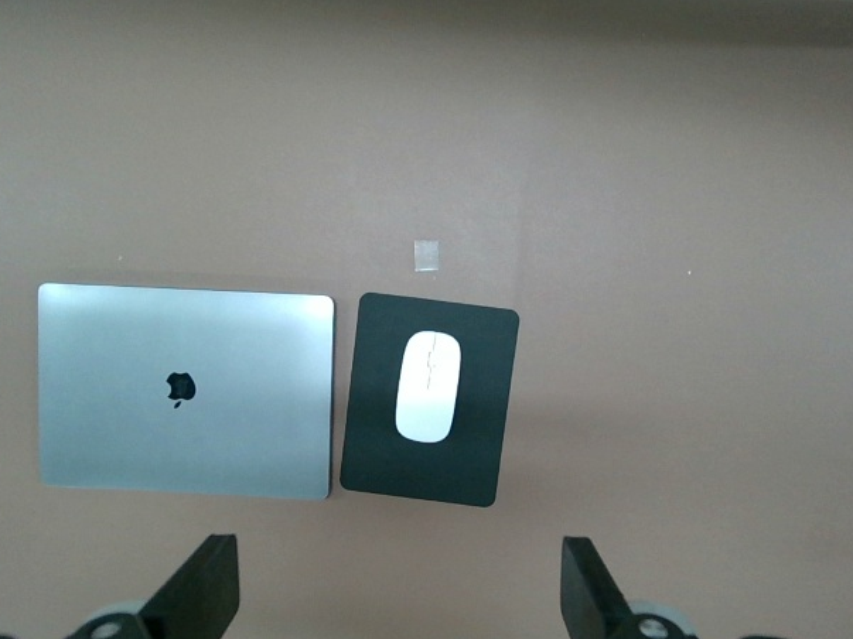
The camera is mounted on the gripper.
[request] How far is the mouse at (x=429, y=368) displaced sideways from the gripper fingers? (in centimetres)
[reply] right: 0.3 cm
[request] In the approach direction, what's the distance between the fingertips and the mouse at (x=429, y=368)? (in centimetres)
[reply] approximately 39.9 cm
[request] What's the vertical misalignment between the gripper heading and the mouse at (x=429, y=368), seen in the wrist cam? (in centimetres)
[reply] up: 0.1 cm
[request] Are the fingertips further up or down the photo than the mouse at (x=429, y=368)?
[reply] down
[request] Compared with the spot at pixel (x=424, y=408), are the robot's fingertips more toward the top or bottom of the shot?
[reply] bottom
